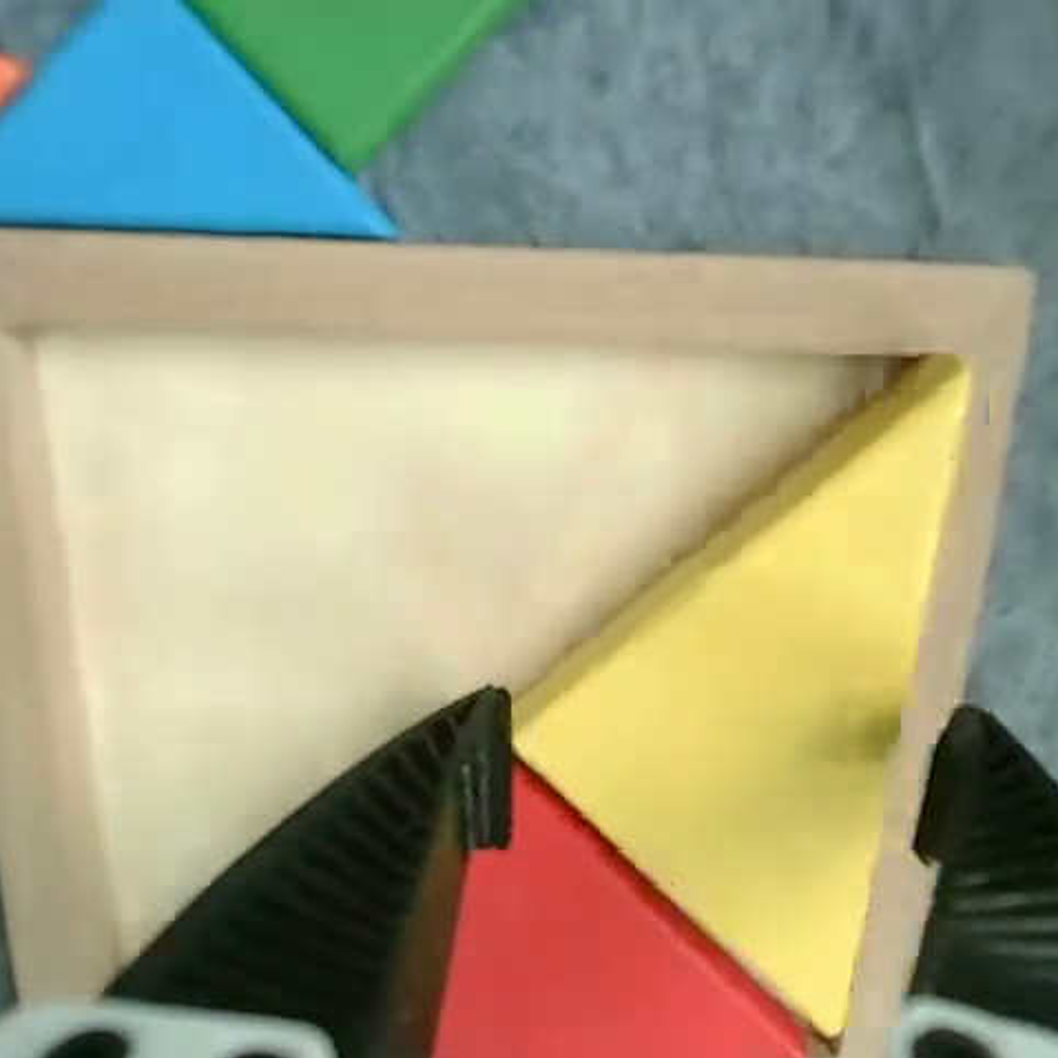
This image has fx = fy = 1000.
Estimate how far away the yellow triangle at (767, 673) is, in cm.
12.8
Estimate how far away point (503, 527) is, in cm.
12.1
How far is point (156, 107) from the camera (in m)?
0.099
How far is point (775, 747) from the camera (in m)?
0.126
